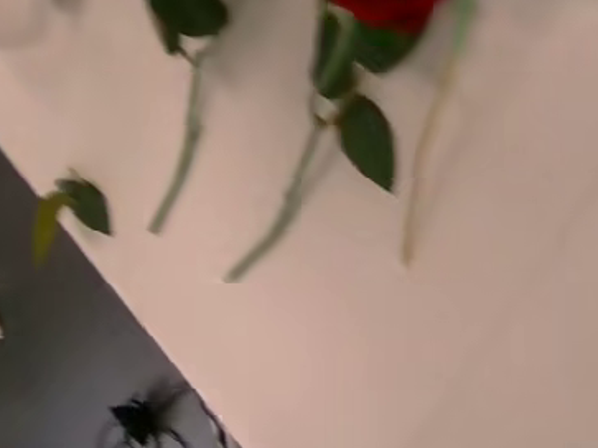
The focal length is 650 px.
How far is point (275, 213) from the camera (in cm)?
44.3
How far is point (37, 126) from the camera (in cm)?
66.1
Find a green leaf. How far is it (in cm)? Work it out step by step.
Pixel: (368, 139)
Edges: (367, 99), (367, 177)
Size in pixels = 177 - 99 = 78 px
True size ≈ 4.5 cm
Distance = focal length · true size / size in pixels = 650 · 4.5 / 78 = 37.5 cm
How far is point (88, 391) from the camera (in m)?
2.242
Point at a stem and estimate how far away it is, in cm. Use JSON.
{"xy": [290, 205], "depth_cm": 43.2}
